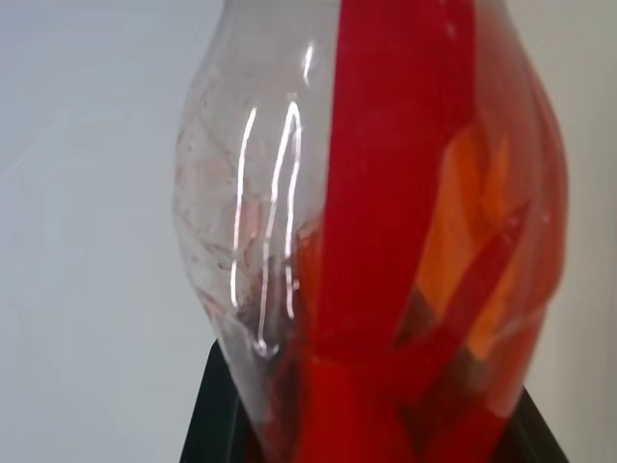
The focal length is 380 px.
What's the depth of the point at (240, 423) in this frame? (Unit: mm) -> ~61mm
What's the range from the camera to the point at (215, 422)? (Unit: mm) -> ~61mm
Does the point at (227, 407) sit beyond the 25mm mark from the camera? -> Yep
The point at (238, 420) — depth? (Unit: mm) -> ~61mm
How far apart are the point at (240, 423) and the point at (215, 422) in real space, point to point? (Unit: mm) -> ~4mm
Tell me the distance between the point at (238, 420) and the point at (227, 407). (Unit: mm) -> ~3mm
